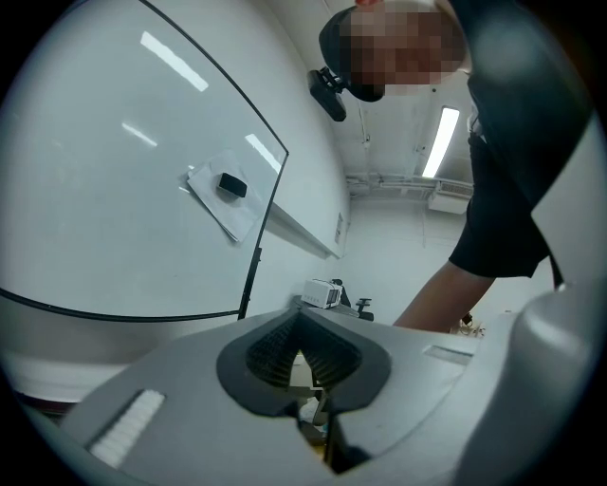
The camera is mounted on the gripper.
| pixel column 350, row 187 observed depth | 332.7 centimeters |
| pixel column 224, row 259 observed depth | 51.5 centimeters |
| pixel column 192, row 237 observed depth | 39.2 centimeters |
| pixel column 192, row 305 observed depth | 40.7 centimeters |
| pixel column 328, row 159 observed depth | 191.6 centimeters |
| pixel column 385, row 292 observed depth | 277.0 centimeters |
